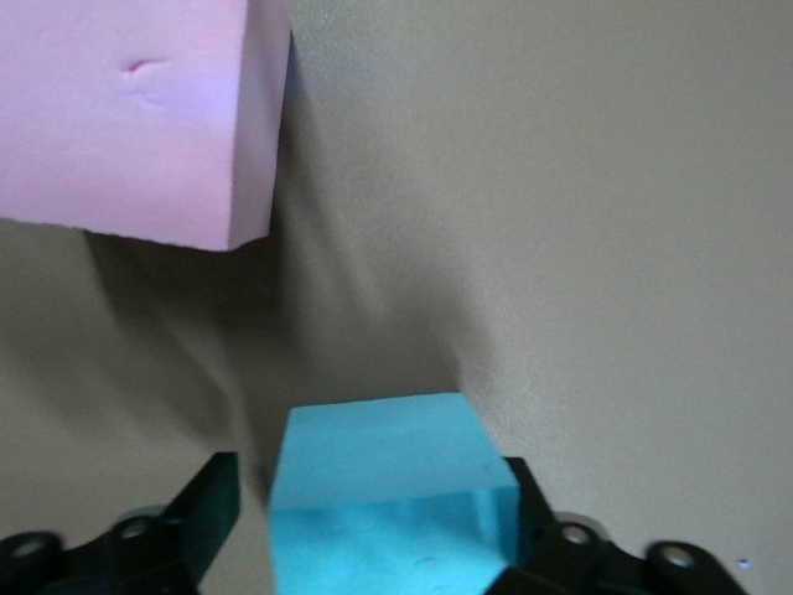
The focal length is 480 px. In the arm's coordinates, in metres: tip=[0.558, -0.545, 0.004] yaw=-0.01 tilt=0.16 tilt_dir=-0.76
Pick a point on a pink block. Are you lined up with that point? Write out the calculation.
Pink block: at (141, 104)
Where the gripper would land: (368, 466)
Error right in the picture: about -0.042 m
Error up in the picture: about 0.113 m
Picture right, in the arm's axes = (cos(yaw), sin(yaw)) = (cos(-0.01), sin(-0.01)) = (1.000, -0.010)
Picture up, in the arm's axes = (-sin(yaw), cos(yaw)) = (0.010, 1.000)
Move = error right * picture right + error up * picture up = -0.042 * (1.000, -0.010) + 0.113 * (0.010, 1.000) = (-0.041, 0.113) m
Goal = tip + move = (0.558, -0.545) + (-0.041, 0.113) = (0.517, -0.432) m
Distance to move = sqrt((-0.041)^2 + 0.113^2) = 0.120 m
Lined up (within 0.02 m)? 0.120 >= 0.02, so no
